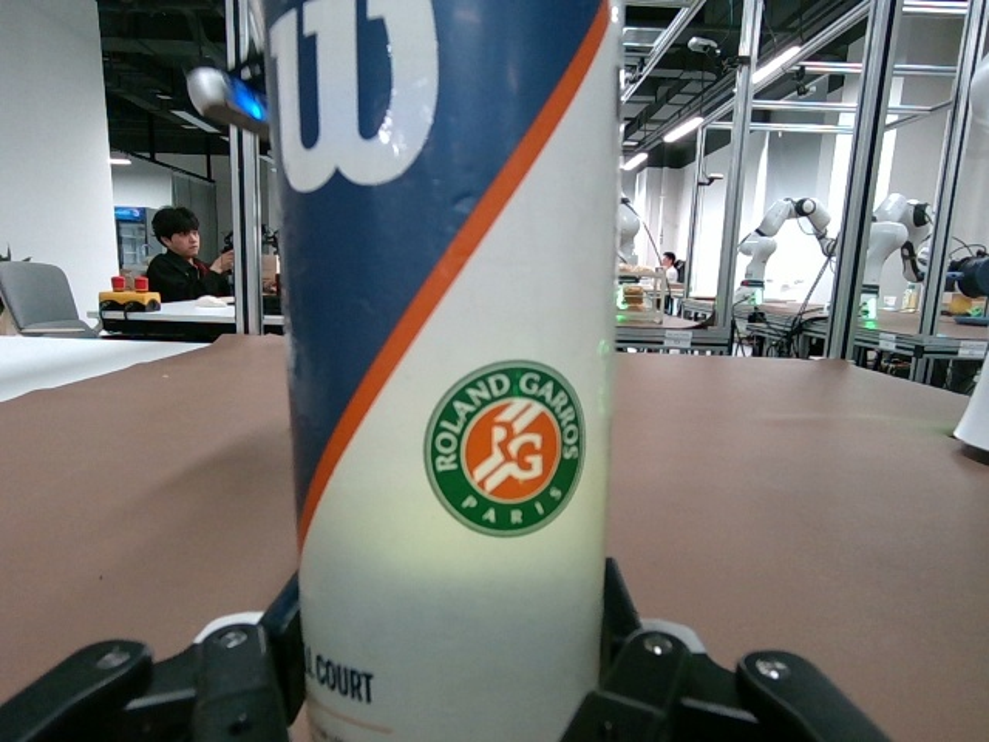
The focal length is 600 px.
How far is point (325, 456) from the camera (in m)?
0.100
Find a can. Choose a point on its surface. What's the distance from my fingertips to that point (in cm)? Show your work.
Where the fingertips would meet: at (461, 604), depth ≈ 16.4 cm
Can: at (444, 132), depth ≈ 8.6 cm
Forward = object depth - fingertip depth = 8.6 - 16.4 = -7.8 cm
Right of the fingertips ≈ 0.2 cm
Down from the fingertips ≈ -9.7 cm
Distance = sqrt(forward^2 + right^2 + down^2) = sqrt((-7.8)^2 + 0.2^2 + (-9.7)^2) = 12.4 cm
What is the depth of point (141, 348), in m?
1.058
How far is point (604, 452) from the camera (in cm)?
10.9
